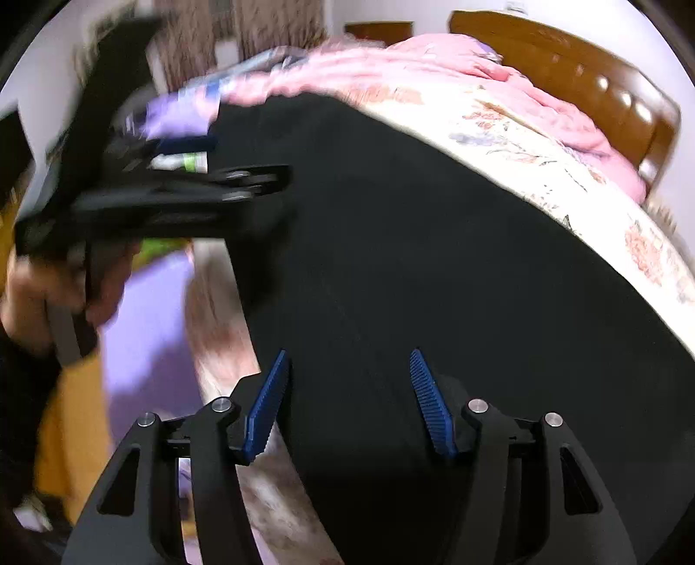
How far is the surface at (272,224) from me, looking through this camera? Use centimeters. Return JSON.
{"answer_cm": 17.9}
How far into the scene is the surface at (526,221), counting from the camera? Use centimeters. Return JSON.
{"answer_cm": 16.2}
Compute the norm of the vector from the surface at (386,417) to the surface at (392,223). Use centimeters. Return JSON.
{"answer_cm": 11.9}
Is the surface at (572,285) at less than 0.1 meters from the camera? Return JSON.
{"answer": false}
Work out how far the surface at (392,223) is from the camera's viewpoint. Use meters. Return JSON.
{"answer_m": 0.171}
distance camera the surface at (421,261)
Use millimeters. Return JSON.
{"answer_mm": 153}
